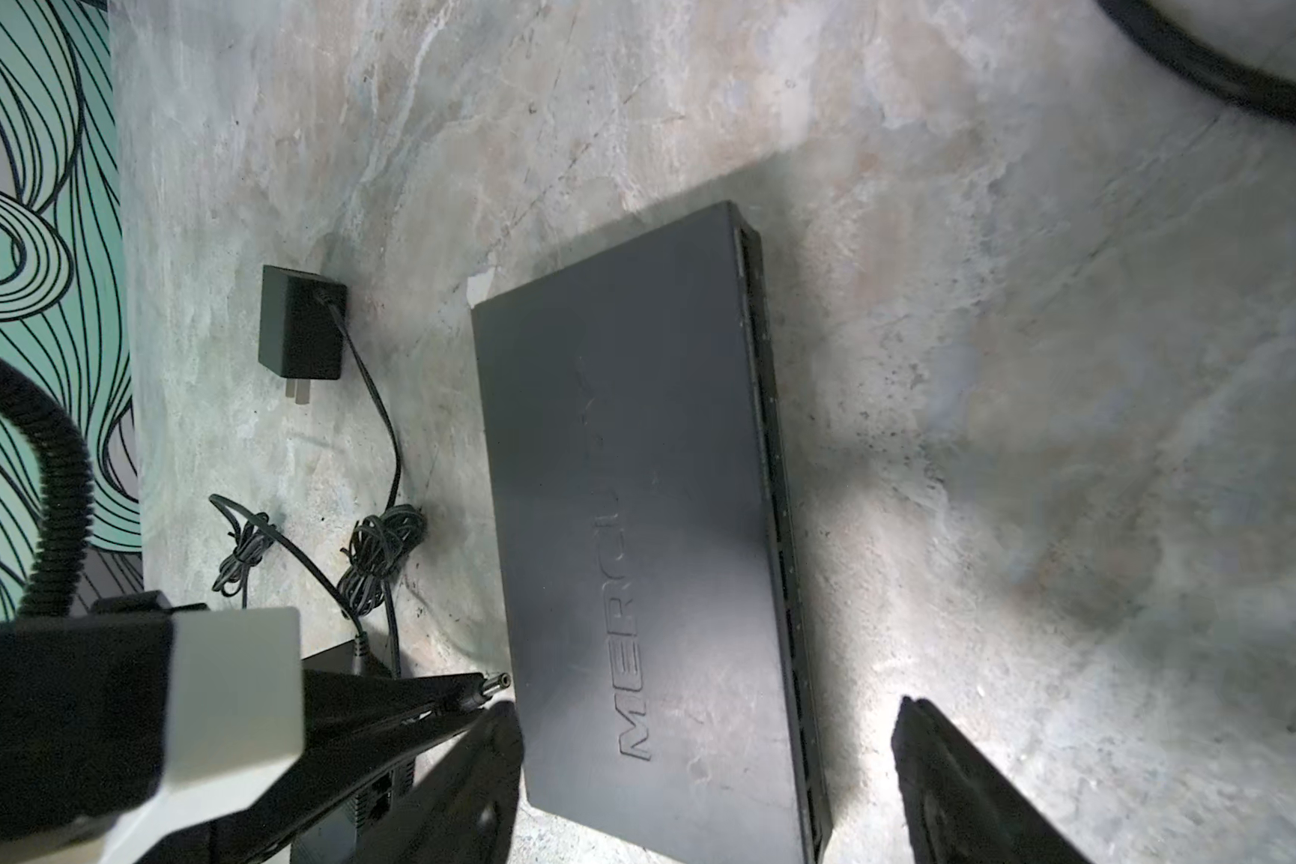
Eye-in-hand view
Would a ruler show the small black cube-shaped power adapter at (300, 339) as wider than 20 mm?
Yes
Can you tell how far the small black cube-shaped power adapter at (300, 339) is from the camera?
257 mm
